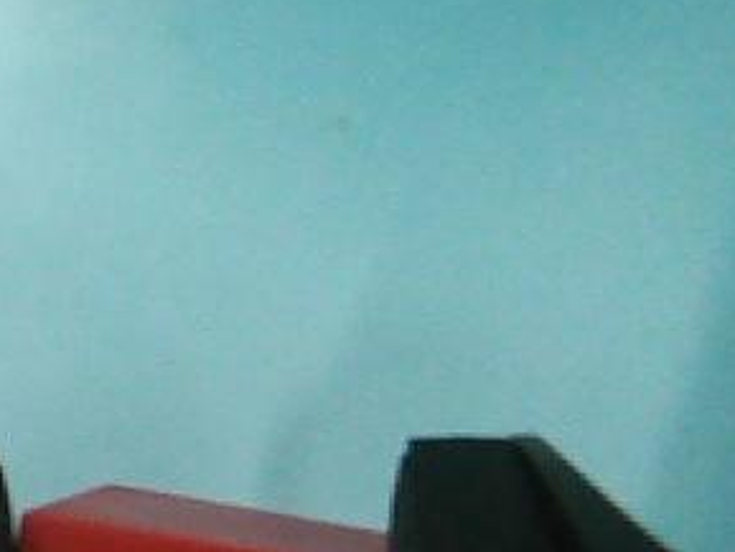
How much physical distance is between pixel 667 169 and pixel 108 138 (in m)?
0.08

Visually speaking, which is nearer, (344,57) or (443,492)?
(443,492)

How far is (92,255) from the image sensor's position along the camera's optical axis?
186 millimetres

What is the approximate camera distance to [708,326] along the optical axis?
182mm

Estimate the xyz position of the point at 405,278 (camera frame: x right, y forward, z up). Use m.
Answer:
(0.005, 0.184, 0.000)

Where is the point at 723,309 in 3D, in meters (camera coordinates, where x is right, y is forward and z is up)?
(0.048, 0.182, -0.004)

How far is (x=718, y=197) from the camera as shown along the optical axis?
0.607 ft

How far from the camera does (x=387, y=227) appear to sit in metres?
0.19

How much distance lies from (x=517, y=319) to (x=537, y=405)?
0.040 ft

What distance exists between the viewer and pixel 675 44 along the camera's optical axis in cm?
18.9

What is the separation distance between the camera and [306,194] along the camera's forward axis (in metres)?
0.19

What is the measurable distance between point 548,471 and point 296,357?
0.08 m

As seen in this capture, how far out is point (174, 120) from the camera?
0.621 ft

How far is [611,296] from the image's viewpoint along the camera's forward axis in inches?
7.20

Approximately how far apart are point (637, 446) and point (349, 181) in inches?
2.10

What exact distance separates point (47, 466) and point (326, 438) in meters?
0.04

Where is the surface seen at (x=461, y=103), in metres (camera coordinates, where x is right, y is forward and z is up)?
(0.014, 0.189, 0.026)

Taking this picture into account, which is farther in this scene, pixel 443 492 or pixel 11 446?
pixel 11 446

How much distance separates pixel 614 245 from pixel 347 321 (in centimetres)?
3.9

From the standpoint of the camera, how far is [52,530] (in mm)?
105

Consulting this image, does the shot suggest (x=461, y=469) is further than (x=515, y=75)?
No
